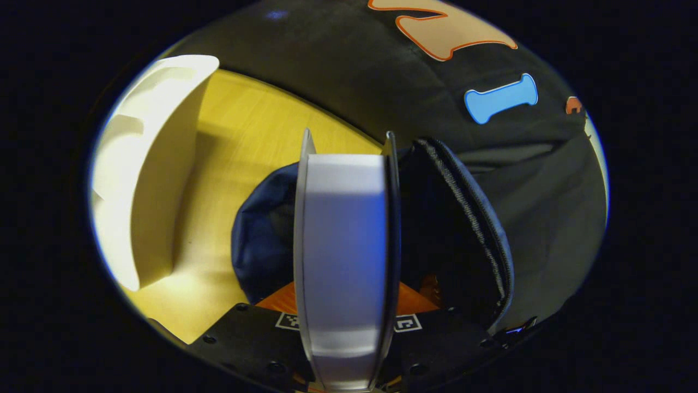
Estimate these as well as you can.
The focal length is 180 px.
Prompt: What's the depth of the book at pixel (343,245) in this frame (mm)? Tell me briefly.
Response: Approximately 70 mm.

Prompt: does the spot at pixel (330,310) sit further than 100 mm away from the lens
Return a boolean.
Response: false

Prompt: The spot at pixel (327,264) — depth (mm)? Tell me briefly.
Response: Roughly 68 mm from the viewpoint.

Prompt: camera to the spot at pixel (322,306) distance pls
I need it in mm. Tell me briefly.
Response: Roughly 63 mm from the viewpoint.

Prompt: What's the depth of the spot at pixel (351,185) in this frame (mm)? Tell me briefly.
Response: Estimated at 76 mm.

Prompt: How far are the spot at pixel (340,221) and the spot at pixel (327,264) from each other (mm)? Tell me briefly.
Response: The distance is about 22 mm.

Prompt: From the book at pixel (343,245), how far is the spot at pixel (337,160) (mm)? Tell me briefly.
Response: Looks like 43 mm.

